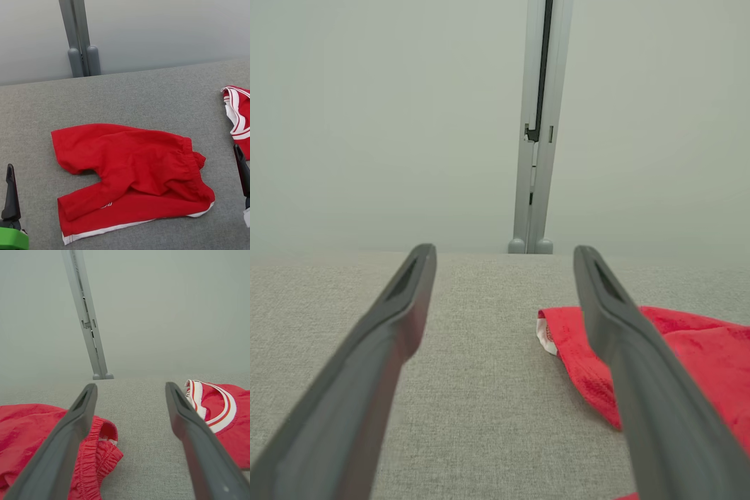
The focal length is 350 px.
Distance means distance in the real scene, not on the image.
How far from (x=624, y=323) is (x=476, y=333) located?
0.256 metres

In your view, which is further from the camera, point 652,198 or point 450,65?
point 652,198

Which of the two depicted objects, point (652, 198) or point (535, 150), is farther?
point (652, 198)

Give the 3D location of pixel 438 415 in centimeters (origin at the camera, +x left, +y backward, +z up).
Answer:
(4.4, -24.8, -11.8)

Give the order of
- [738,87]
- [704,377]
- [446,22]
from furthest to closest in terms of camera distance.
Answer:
[738,87] > [446,22] > [704,377]

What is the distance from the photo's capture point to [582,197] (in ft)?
2.547

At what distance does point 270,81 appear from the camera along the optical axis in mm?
612

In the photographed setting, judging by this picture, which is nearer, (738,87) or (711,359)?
(711,359)

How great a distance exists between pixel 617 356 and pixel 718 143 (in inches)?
33.11

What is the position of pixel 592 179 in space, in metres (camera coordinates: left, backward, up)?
(-0.206, -0.758, 0.157)

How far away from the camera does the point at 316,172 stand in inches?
27.45

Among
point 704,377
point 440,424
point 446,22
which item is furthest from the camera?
point 446,22

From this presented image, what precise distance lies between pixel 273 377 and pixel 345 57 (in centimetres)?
58.1

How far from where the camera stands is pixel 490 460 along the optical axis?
0.731 feet

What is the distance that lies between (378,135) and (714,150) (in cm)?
71.7

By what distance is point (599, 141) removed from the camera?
0.721 metres

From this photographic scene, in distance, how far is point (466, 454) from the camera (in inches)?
8.86

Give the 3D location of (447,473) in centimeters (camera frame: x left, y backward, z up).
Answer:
(3.3, -21.4, -13.8)

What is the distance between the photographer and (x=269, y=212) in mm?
724

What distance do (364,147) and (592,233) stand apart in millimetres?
541

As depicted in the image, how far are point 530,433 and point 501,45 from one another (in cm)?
64.0

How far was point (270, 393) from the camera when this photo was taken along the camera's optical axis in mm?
257

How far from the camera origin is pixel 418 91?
648 millimetres
